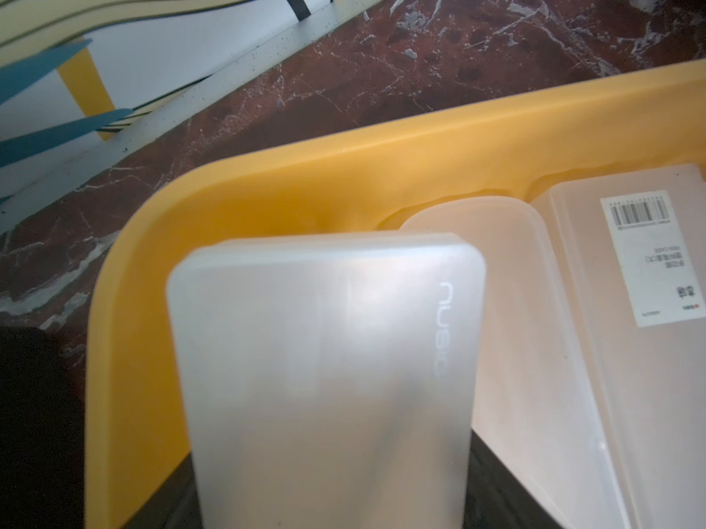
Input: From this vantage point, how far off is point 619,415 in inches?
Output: 5.1 in
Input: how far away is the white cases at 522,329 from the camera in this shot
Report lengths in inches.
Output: 5.4 in
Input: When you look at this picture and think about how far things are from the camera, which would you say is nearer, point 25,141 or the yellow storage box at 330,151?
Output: the yellow storage box at 330,151
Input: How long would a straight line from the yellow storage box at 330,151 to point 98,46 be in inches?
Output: 6.6 in
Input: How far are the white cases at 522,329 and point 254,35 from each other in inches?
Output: 9.6 in
